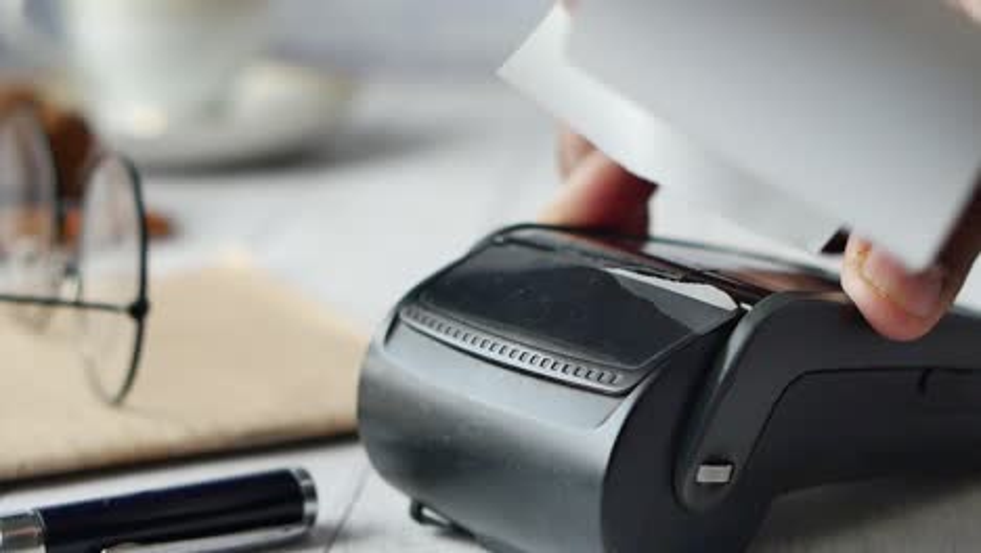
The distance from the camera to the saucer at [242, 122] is 140.5 cm.
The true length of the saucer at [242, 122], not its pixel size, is 13.5 cm.
